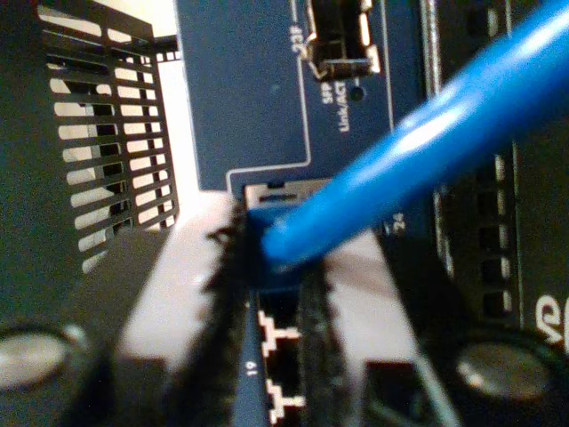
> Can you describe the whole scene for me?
A thick blue cable runs in from the upper right to a port on a blue panel, with two blurry black and white gripper fingers on either side of it. The panel has white printed labels, a metal-framed slot near the top and more ports below. Dark equipment surrounds it, including a slotted vent panel on the left with bright light behind it.
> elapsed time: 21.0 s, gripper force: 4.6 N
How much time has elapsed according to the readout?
The elapsed time is 21.0 s.
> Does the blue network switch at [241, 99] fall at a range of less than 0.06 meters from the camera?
no
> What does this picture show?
It shows a close-up of a gripper's two fingers around a blue cable at a port on a blue network device panel.
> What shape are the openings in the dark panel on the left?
They are elongated slots with rounded ends.
